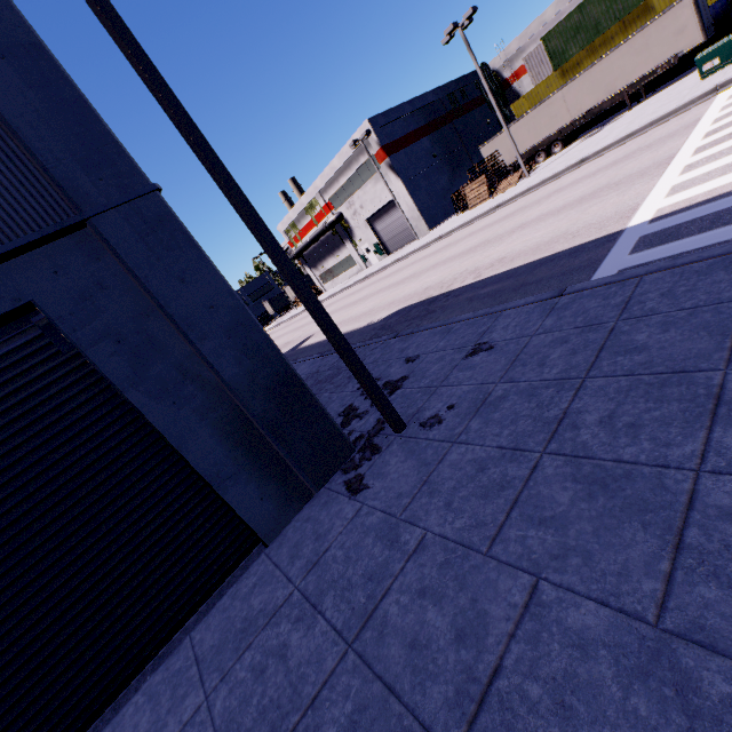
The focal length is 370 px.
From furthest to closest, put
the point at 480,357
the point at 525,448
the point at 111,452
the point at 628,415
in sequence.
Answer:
the point at 480,357, the point at 111,452, the point at 525,448, the point at 628,415

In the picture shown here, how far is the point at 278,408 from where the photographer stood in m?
5.62

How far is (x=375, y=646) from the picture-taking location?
3.11 m

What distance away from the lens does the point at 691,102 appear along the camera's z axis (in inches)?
582

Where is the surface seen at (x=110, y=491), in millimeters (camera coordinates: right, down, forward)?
(-3389, 1660, 4852)

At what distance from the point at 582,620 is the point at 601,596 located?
0.68 ft

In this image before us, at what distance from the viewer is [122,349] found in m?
4.78

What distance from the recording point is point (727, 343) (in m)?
3.61

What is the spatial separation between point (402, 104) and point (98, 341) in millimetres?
38523

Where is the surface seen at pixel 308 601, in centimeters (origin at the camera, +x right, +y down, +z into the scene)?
(-63, 257, 401)

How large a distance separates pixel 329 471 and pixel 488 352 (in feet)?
11.2

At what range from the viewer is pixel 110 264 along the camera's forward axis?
4793 millimetres

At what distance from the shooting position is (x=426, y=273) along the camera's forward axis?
18422 millimetres

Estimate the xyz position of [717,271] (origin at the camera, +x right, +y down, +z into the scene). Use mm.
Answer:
(4456, -1195, 4637)

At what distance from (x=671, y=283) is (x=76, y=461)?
8.25 meters

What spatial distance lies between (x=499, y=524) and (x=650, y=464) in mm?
1348

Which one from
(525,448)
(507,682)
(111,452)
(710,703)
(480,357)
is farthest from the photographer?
(480,357)

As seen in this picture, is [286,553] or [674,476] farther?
[286,553]

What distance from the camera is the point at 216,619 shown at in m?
4.67

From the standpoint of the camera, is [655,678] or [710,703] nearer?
[710,703]

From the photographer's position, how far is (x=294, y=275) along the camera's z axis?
16.8 feet

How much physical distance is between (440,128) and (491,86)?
11306 millimetres

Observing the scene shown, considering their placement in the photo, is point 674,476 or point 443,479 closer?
point 674,476
